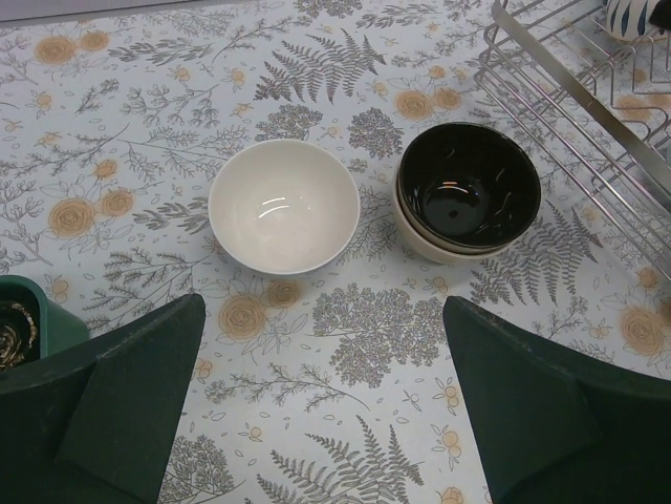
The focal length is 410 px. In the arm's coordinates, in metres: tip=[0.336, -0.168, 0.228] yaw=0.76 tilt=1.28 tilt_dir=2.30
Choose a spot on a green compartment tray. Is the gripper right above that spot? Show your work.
Green compartment tray: at (21, 315)
Going straight down, the gripper lands at: (298, 375)
Error right in the image: about -0.184 m
Error up in the image: about 0.024 m
Image right, in the arm's axes = (cos(yaw), sin(yaw)) = (cos(0.76), sin(0.76)) = (0.725, 0.689)
Image up, in the arm's axes = (-sin(yaw), cos(yaw)) = (-0.689, 0.725)
Move = error right * image right + error up * image up = -0.184 * (0.725, 0.689) + 0.024 * (-0.689, 0.725) = (-0.150, -0.109) m
Target = tip + move = (0.336, -0.168) + (-0.150, -0.109) = (0.186, -0.277) m
Length of the move = sqrt((-0.150)^2 + (-0.109)^2) = 0.185 m
Lined up (within 0.02 m)? 0.185 >= 0.02, so no
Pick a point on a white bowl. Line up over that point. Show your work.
White bowl: at (283, 207)
Going straight down, the gripper lands at: (298, 375)
Error right in the image: about -0.019 m
Error up in the image: about 0.141 m
Image right, in the arm's axes = (cos(yaw), sin(yaw)) = (cos(0.76), sin(0.76)) = (0.725, 0.689)
Image up, in the arm's axes = (-sin(yaw), cos(yaw)) = (-0.689, 0.725)
Move = error right * image right + error up * image up = -0.019 * (0.725, 0.689) + 0.141 * (-0.689, 0.725) = (-0.111, 0.089) m
Target = tip + move = (0.336, -0.168) + (-0.111, 0.089) = (0.225, -0.079) m
Length of the move = sqrt((-0.111)^2 + 0.089^2) = 0.142 m
Already lined up (within 0.02 m)? 0.142 >= 0.02, so no
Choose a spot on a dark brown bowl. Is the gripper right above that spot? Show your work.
Dark brown bowl: at (468, 189)
Going straight down, the gripper lands at: (298, 375)
Error right in the image: about 0.142 m
Error up in the image: about 0.156 m
Image right, in the arm's axes = (cos(yaw), sin(yaw)) = (cos(0.76), sin(0.76)) = (0.725, 0.689)
Image up, in the arm's axes = (-sin(yaw), cos(yaw)) = (-0.689, 0.725)
Move = error right * image right + error up * image up = 0.142 * (0.725, 0.689) + 0.156 * (-0.689, 0.725) = (-0.005, 0.211) m
Target = tip + move = (0.336, -0.168) + (-0.005, 0.211) = (0.331, 0.043) m
Length of the move = sqrt((-0.005)^2 + 0.211^2) = 0.211 m
Lined up (within 0.02 m)? 0.211 >= 0.02, so no
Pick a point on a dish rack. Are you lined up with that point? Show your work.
Dish rack: at (588, 100)
Going straight down, the gripper lands at: (298, 375)
Error right in the image: about 0.218 m
Error up in the image: about 0.201 m
Image right, in the arm's axes = (cos(yaw), sin(yaw)) = (cos(0.76), sin(0.76)) = (0.725, 0.689)
Image up, in the arm's axes = (-sin(yaw), cos(yaw)) = (-0.689, 0.725)
Move = error right * image right + error up * image up = 0.218 * (0.725, 0.689) + 0.201 * (-0.689, 0.725) = (0.020, 0.296) m
Target = tip + move = (0.336, -0.168) + (0.020, 0.296) = (0.356, 0.128) m
Length of the move = sqrt(0.020^2 + 0.296^2) = 0.297 m
Lined up (within 0.02 m)? 0.297 >= 0.02, so no
